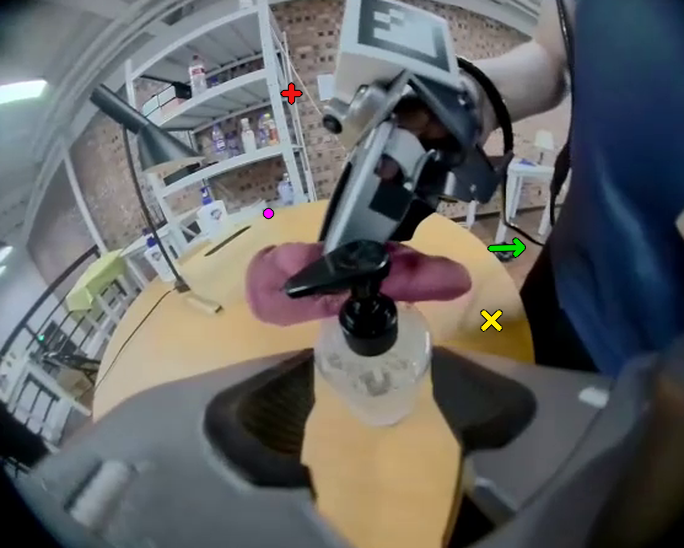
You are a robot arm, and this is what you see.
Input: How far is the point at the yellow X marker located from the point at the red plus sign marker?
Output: 1667 millimeters
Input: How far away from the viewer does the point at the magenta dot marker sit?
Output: 747 millimeters
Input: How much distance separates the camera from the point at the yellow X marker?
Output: 185 millimeters
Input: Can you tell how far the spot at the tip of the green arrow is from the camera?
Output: 1104 millimeters
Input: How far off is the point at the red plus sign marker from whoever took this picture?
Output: 982 millimeters
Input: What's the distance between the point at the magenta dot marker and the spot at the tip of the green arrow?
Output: 1842 millimeters
